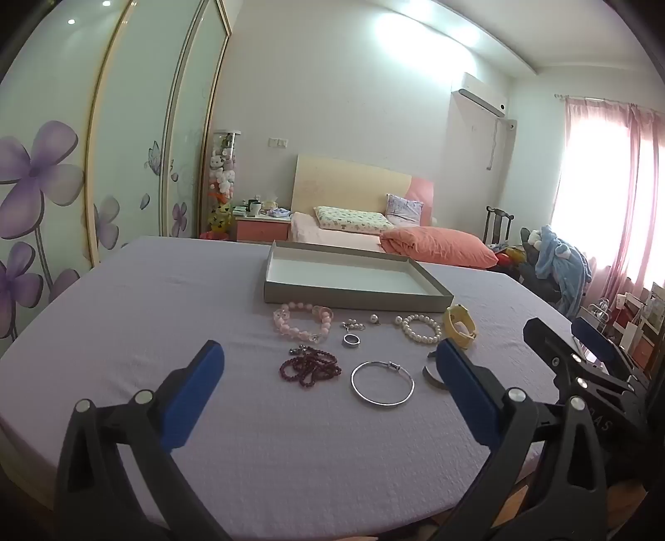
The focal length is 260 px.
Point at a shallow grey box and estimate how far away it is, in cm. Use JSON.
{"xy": [331, 276], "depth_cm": 50.1}
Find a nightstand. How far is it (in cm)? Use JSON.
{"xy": [262, 228], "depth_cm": 207.2}
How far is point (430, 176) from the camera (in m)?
2.566
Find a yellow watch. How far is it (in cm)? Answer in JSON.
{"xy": [456, 314], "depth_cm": 39.2}
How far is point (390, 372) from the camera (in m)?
0.279
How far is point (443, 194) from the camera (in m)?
2.684
